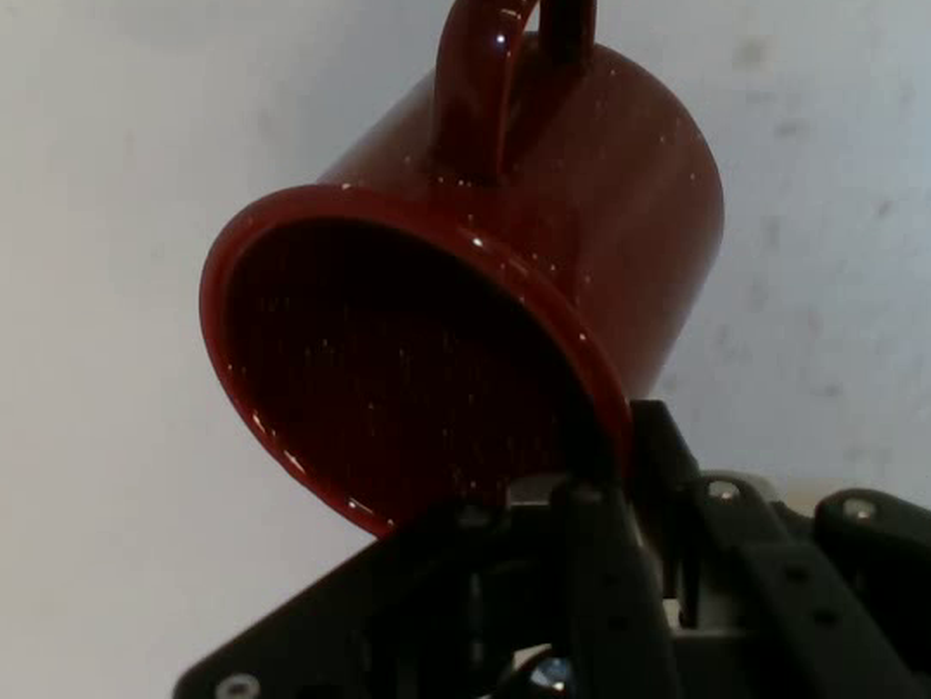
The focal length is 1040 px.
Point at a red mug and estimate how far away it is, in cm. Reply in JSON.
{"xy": [433, 334], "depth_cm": 24.4}
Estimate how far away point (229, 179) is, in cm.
38.4
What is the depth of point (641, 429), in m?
0.169
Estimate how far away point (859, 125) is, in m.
0.306
